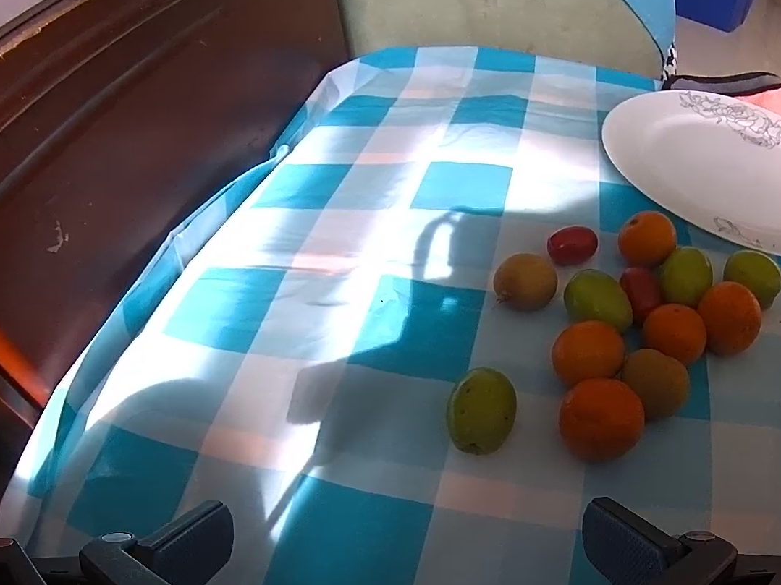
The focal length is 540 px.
To set a sponge in the opposite half of the image from the part of the white plate at (743,173), should the robot put it in the right or left half? Return JSON. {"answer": "left"}
If the red fruit at (571,245) slid sideways at a constant speed, which way, right or left, would get it out of the photo later? Return JSON. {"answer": "left"}
